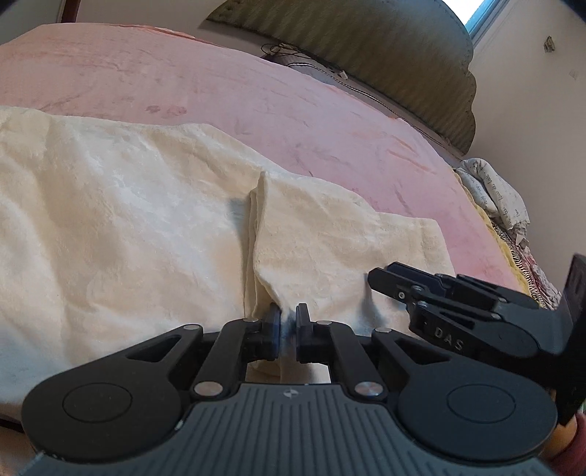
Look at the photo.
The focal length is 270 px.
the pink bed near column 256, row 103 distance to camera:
39.3 cm
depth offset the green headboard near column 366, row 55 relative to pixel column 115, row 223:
114.7 cm
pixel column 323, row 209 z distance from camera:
21.0 cm
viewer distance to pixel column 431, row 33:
115.4 cm
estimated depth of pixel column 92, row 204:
13.5 cm
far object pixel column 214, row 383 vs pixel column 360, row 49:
pixel column 360, row 49
